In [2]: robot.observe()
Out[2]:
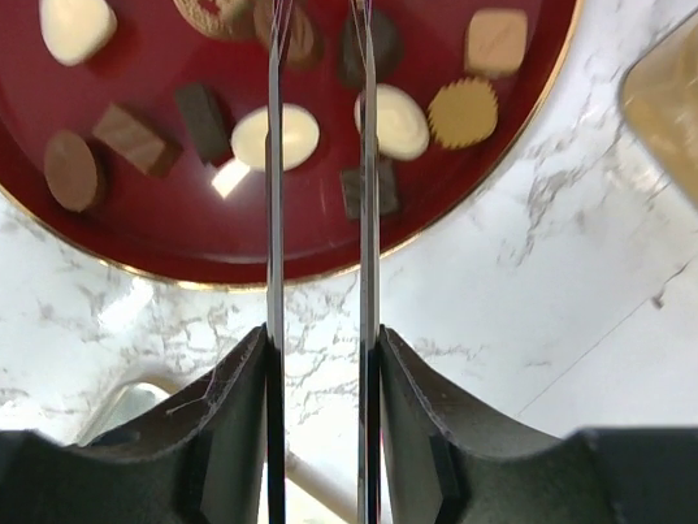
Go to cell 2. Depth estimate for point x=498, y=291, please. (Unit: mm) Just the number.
250

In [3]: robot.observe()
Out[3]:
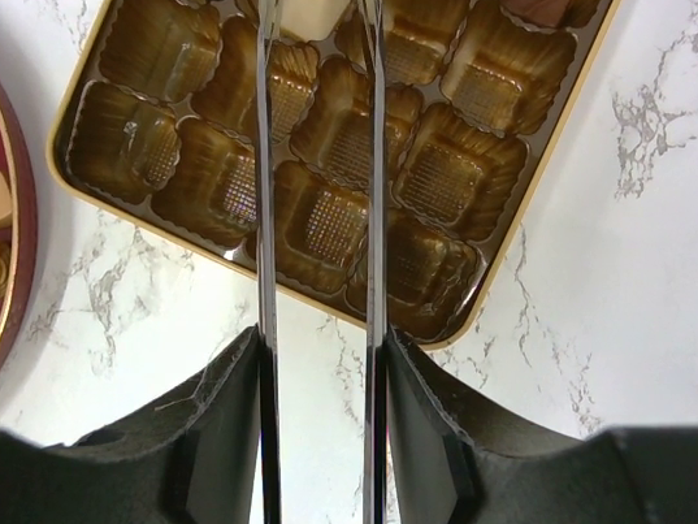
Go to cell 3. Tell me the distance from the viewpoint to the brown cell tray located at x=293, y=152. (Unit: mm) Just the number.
199

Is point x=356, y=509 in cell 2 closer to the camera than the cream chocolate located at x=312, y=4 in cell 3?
no

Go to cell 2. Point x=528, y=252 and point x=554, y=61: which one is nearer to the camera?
point x=554, y=61

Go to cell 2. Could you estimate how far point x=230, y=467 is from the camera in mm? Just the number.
85

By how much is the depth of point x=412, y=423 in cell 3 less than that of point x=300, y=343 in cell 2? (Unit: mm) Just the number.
160

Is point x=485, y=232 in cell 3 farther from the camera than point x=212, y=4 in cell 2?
no

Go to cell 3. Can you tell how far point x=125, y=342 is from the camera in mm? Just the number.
254

